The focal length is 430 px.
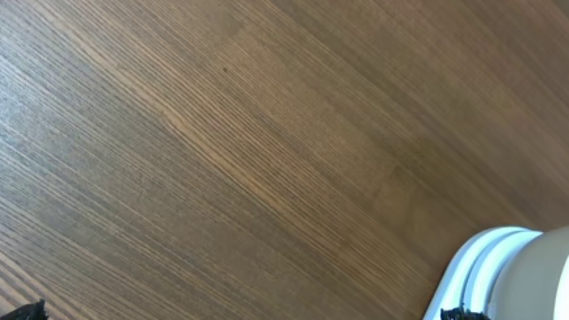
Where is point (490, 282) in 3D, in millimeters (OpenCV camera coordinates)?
(148, 89, 311)

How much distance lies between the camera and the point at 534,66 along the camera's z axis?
1.463 ft

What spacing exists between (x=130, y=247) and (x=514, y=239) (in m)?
0.283

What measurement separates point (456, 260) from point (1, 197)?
0.322 meters

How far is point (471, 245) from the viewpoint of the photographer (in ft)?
1.118

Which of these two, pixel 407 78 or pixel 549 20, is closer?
pixel 407 78

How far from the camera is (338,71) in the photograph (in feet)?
1.143

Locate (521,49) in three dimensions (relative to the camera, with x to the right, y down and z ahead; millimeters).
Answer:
(235, -110, 443)

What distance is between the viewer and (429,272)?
34.4 centimetres

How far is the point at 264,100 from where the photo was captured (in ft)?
1.037

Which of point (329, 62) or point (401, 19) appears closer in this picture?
point (329, 62)

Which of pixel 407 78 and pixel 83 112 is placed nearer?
pixel 83 112

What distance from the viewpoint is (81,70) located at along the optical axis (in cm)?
26.8

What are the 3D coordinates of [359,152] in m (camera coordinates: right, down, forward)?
(0.059, -0.005, 0.340)

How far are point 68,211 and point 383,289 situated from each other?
0.229 m

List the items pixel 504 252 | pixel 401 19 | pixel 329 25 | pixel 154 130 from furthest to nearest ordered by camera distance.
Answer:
1. pixel 401 19
2. pixel 329 25
3. pixel 504 252
4. pixel 154 130

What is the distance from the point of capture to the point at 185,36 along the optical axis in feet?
0.989

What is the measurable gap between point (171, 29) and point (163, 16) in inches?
0.42

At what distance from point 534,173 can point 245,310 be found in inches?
12.09

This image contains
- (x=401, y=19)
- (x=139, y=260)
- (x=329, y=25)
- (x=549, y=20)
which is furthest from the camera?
(x=549, y=20)

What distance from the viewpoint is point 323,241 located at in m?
0.312

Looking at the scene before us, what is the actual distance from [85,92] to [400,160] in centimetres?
24.3

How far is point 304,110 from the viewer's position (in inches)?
12.93
